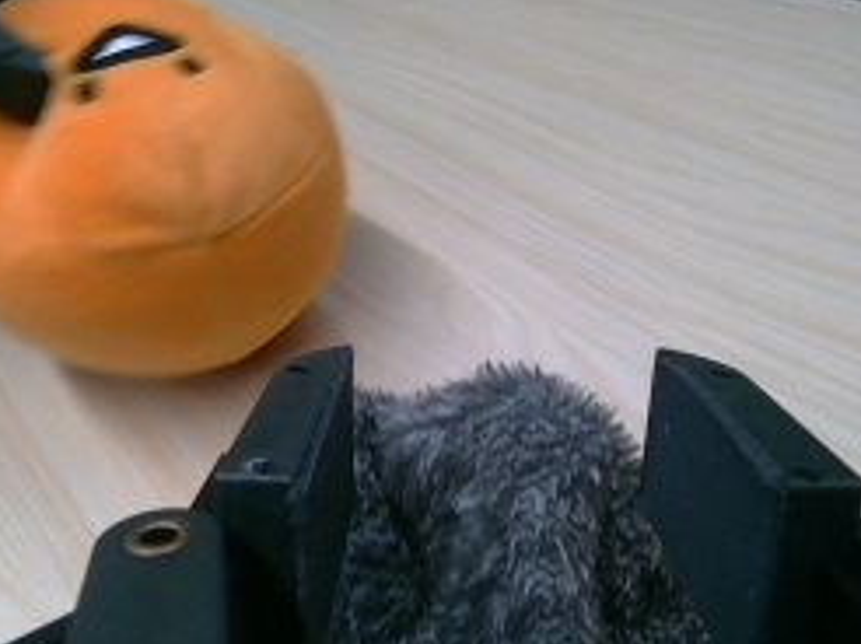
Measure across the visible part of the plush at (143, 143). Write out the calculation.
Real size ≈ 10.6 cm
Edges: (28, 336), (219, 18)
Size in pixels = √((219 - 28)² + (336 - 18)²) = 371 px
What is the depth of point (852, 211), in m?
0.283
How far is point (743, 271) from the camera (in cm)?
26.5
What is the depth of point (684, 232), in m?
0.284
